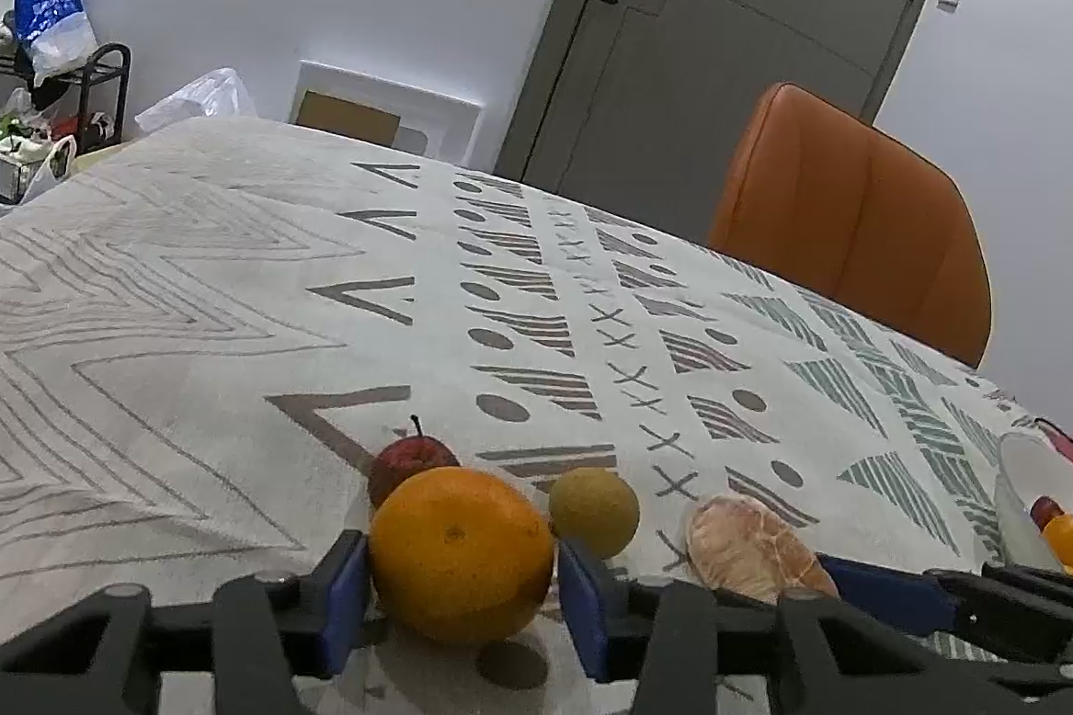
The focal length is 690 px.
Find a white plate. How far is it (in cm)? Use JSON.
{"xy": [1033, 470], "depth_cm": 30.6}
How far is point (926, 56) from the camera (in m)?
1.268
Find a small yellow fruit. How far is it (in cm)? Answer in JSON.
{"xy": [594, 506], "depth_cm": 18.8}
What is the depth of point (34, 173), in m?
1.247
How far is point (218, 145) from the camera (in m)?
0.372
